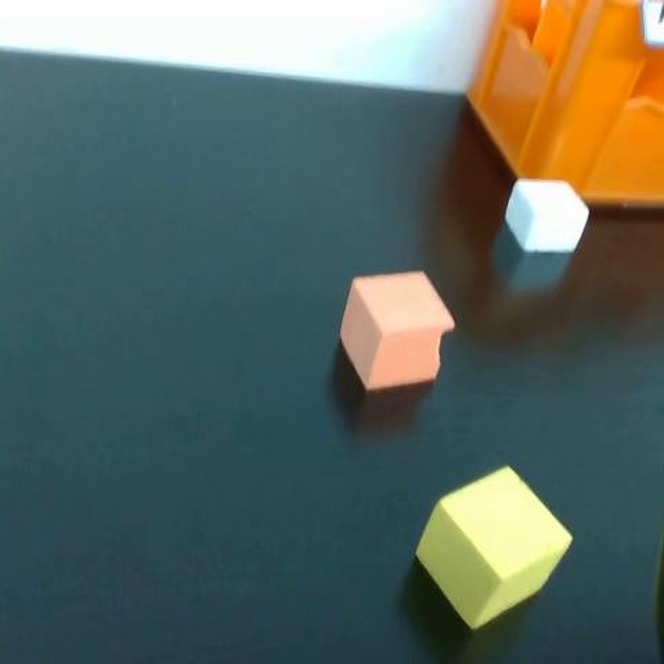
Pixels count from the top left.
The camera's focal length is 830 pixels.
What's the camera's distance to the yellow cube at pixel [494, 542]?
29.5 cm.

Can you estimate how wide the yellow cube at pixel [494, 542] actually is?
5.0 cm.

